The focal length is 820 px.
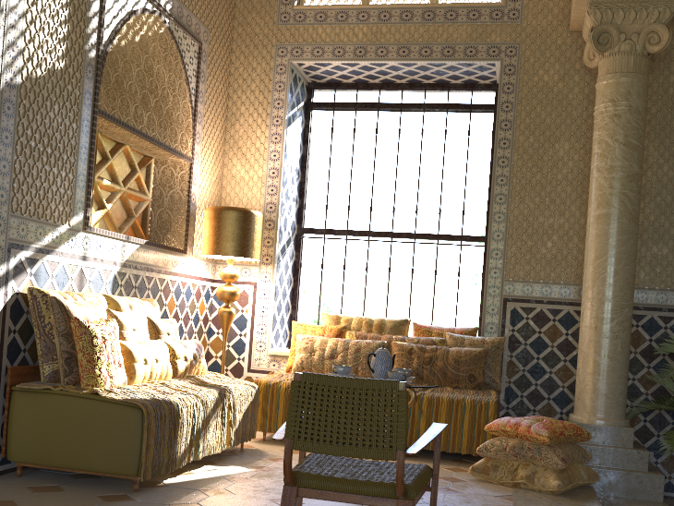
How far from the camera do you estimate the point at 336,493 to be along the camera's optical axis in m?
4.36

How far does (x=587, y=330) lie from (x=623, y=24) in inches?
137

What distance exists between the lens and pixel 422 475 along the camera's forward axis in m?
4.59

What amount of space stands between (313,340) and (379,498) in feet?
19.3

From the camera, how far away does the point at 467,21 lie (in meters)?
10.9

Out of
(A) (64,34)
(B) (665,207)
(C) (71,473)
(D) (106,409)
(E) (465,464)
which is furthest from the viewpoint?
(B) (665,207)

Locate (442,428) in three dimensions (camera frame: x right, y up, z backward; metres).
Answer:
(0.63, -1.04, -4.78)

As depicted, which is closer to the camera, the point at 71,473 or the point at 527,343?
the point at 71,473

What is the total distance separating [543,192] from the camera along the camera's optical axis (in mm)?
10433

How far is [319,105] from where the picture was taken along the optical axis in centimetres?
1219

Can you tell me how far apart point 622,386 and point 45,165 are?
21.4ft

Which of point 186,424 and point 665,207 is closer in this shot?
point 186,424

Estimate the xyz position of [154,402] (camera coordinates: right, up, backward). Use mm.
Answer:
(-1493, -1221, -6616)

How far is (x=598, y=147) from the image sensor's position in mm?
9548

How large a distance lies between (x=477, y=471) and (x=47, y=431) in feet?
13.5

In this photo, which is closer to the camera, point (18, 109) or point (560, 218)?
point (18, 109)

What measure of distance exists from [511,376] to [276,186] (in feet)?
13.2

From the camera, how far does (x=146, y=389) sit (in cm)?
718

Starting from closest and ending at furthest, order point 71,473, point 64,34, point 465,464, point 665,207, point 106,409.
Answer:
1. point 106,409
2. point 71,473
3. point 64,34
4. point 465,464
5. point 665,207

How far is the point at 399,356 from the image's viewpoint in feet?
32.4

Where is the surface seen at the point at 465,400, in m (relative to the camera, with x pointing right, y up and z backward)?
(1.45, -1.66, -9.12)

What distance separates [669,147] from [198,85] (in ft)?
19.3

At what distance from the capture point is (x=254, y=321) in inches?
437
